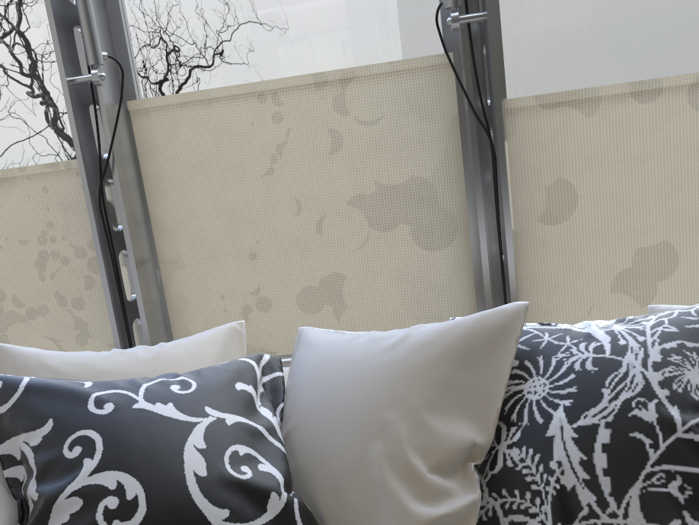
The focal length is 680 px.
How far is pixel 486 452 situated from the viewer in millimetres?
1156

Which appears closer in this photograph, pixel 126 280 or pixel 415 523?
pixel 415 523

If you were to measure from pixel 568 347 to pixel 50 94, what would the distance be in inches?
95.6

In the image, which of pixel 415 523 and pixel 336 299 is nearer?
pixel 415 523

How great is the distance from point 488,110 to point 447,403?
1.64 m

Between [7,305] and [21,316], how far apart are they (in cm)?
8

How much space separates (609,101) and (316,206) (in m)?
1.17

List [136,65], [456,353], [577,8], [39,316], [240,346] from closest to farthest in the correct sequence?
[456,353], [240,346], [577,8], [136,65], [39,316]

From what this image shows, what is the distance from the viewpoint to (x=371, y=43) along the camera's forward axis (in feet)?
8.64

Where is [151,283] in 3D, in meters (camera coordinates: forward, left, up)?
(2.82, 0.83, -0.09)

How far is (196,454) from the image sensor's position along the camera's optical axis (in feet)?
3.57

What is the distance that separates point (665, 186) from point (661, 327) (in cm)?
156

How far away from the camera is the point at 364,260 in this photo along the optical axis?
2.74 metres

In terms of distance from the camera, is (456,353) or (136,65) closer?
(456,353)

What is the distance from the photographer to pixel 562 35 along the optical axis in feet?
8.40

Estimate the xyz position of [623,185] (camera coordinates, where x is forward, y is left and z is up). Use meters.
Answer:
(2.58, -1.03, 0.29)

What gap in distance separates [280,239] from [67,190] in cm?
92

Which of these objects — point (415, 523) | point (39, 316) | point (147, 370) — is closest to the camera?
point (415, 523)

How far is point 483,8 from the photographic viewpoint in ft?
7.74

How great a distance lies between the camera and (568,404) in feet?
3.74

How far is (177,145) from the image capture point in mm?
2719

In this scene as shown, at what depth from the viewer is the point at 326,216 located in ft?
8.91

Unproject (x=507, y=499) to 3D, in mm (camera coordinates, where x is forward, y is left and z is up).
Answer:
(1125, -263, -394)
